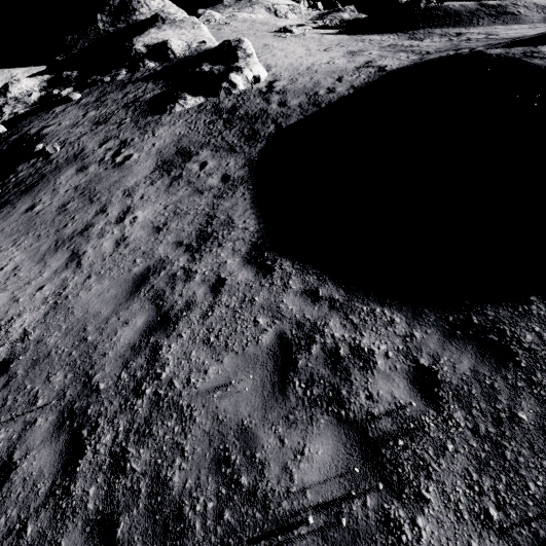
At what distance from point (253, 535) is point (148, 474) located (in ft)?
5.03

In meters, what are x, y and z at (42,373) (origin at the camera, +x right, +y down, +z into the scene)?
(-4.01, 1.75, 5.93)

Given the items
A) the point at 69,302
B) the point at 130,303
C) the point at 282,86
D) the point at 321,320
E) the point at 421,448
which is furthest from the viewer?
the point at 282,86

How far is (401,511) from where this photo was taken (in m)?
3.30

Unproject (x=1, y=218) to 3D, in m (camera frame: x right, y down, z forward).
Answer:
(-9.95, -2.02, 12.32)

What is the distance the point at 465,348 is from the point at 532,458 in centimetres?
139

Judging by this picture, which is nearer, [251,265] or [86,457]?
[86,457]

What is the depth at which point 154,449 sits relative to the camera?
14.5 ft

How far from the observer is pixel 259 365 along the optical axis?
4.98 meters

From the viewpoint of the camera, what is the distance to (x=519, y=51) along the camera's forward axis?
11.3 metres

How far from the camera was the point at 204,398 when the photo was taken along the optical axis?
4.75 m

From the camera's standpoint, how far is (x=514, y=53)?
11.2 meters

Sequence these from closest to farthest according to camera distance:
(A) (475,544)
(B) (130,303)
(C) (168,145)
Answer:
(A) (475,544) < (B) (130,303) < (C) (168,145)

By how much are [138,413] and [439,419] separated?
13.2 feet

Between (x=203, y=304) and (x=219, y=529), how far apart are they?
3517 millimetres

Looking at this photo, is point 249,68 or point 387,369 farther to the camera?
point 249,68

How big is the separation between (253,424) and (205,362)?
135 cm

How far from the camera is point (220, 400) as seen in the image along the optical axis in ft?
15.3

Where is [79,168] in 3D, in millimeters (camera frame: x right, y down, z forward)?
(-8585, -4679, 14738)

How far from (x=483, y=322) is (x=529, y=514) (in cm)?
229

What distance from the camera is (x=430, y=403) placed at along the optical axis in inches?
159

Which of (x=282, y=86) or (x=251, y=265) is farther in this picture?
(x=282, y=86)

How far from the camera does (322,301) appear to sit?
5.74 metres
